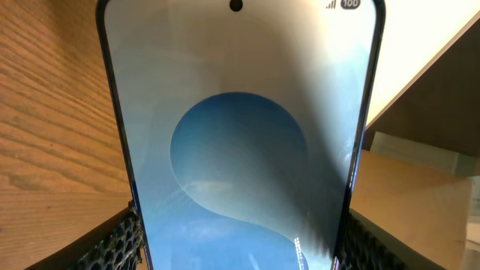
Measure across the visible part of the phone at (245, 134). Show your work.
Real size ≈ 7.4 cm
Opposite edges: (120, 134), (361, 134)
Apparent size = 361 - 120 = 241 px
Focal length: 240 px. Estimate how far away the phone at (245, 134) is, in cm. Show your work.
Depth = focal length · real size / apparent size = 240 · 7.4 / 241 = 7.4 cm
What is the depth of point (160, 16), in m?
0.063
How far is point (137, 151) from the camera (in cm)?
7.7
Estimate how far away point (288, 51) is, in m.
0.066
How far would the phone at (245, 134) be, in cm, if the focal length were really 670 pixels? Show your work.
Depth = focal length · real size / apparent size = 670 · 7.4 / 241 = 20.6 cm
